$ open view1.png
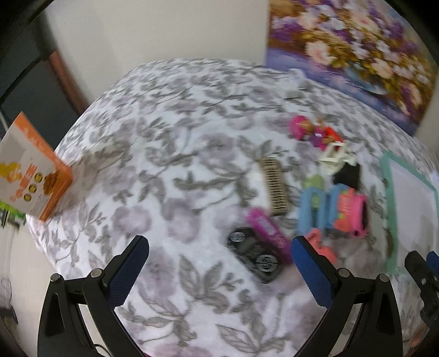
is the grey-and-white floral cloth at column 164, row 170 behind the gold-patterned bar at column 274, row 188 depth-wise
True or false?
True.
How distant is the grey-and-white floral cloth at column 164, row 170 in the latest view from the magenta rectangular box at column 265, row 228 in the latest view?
approx 162 millimeters
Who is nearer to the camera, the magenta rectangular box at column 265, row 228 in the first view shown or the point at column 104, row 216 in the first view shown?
the magenta rectangular box at column 265, row 228 in the first view shown
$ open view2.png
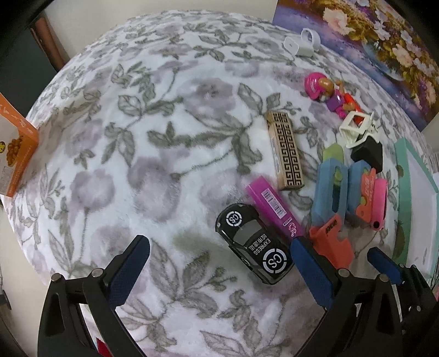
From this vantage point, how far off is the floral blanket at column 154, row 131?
156 millimeters, roughly.
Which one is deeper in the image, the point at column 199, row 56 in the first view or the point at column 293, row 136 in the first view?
Probably the point at column 199, row 56 in the first view.
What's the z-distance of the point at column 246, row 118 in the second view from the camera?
163 millimeters.
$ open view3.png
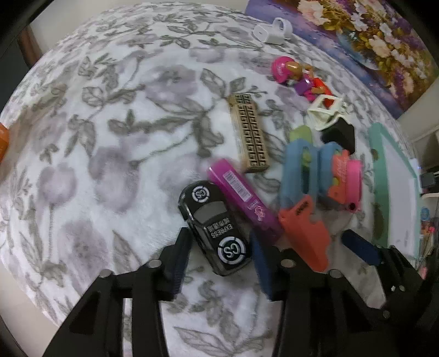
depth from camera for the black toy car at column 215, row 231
I'd estimate 104 millimeters.
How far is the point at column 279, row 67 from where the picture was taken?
160 millimeters, roughly.
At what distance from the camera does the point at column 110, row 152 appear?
Approximately 126 millimeters.
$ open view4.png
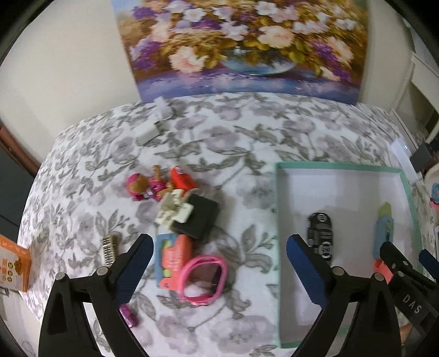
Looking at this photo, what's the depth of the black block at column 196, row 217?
Maybe 194 millimeters.
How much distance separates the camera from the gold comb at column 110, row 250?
196 millimeters from the camera.
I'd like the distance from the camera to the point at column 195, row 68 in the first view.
I'd say 401 millimeters.
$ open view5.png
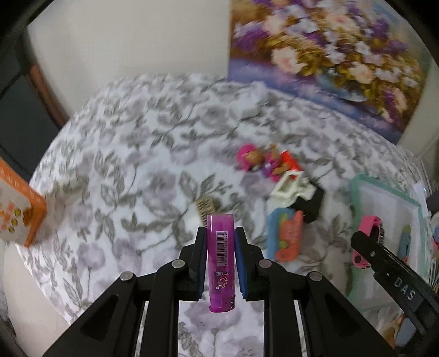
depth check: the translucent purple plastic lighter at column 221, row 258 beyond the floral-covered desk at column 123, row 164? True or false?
False.
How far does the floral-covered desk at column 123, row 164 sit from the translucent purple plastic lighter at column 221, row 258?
Roughly 255 millimeters.
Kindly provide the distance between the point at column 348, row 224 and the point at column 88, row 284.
I'd say 434 millimeters.
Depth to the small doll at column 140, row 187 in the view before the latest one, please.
The small doll at column 140, row 187 in the view before the latest one sits about 220 millimeters away.
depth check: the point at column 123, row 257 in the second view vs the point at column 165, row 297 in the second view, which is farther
The point at column 165, row 297 in the second view, by depth.
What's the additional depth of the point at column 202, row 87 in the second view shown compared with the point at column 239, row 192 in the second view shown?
Around 29 millimeters deeper.
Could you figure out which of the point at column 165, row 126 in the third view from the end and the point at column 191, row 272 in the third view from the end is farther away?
The point at column 165, row 126 in the third view from the end, by depth.
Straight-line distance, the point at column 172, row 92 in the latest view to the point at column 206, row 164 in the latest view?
approx 258 millimeters
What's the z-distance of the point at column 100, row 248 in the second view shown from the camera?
Roughly 126 millimeters.
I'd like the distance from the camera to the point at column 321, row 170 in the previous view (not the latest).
About 214 millimeters.
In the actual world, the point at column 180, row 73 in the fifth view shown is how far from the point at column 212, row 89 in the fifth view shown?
Approximately 162 millimeters.
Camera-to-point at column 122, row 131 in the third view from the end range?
132 millimeters from the camera.
